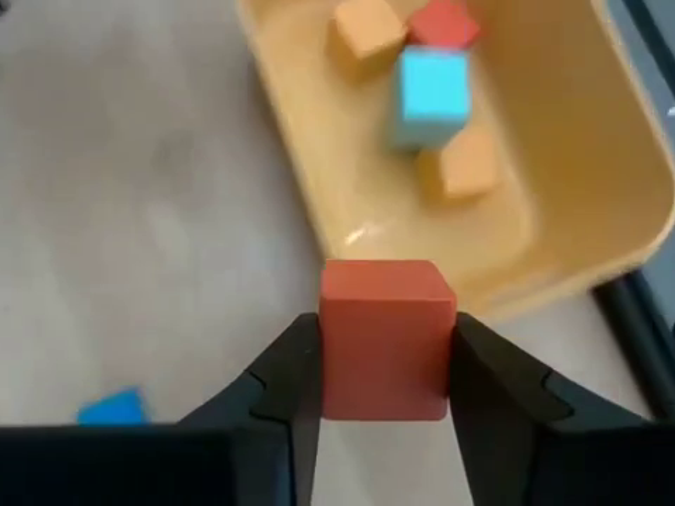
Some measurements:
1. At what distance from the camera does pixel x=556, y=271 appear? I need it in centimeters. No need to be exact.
20
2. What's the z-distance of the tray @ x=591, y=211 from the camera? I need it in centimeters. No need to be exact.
21
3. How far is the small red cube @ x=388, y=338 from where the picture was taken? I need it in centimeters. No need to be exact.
10
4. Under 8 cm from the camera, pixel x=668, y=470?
Yep.
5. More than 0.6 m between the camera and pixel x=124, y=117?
Nope.
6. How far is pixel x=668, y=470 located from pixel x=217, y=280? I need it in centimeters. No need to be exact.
21
